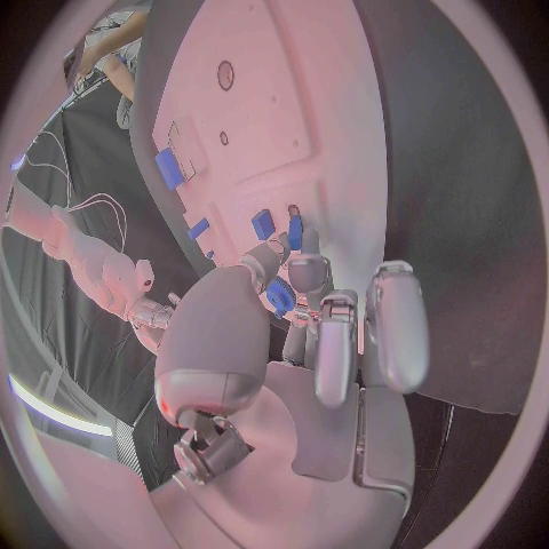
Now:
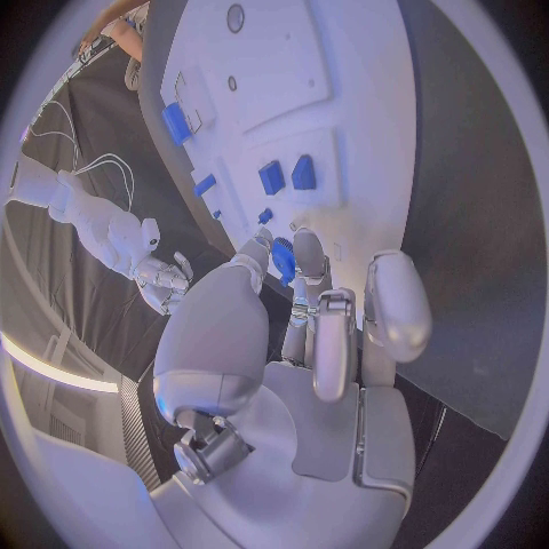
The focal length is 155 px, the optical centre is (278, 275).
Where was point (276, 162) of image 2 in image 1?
[266, 211]
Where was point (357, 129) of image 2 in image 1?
[336, 179]
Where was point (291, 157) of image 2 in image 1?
[280, 206]
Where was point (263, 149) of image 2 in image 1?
[254, 198]
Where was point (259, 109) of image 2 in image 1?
[249, 163]
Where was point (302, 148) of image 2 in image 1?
[289, 198]
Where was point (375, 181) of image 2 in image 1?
[355, 222]
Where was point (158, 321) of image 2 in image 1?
[152, 362]
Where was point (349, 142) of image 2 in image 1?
[330, 191]
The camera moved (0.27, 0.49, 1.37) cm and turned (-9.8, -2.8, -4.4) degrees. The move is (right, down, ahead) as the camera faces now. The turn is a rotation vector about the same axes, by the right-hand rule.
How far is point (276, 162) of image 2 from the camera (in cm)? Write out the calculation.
Match in image 1: (266, 211)
Lens distortion: too large to triangulate
Depth by eye ≈ 12.8 cm
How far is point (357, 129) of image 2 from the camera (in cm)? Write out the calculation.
Match in image 1: (336, 179)
Lens distortion: too large to triangulate
Depth by eye ≈ 7.4 cm
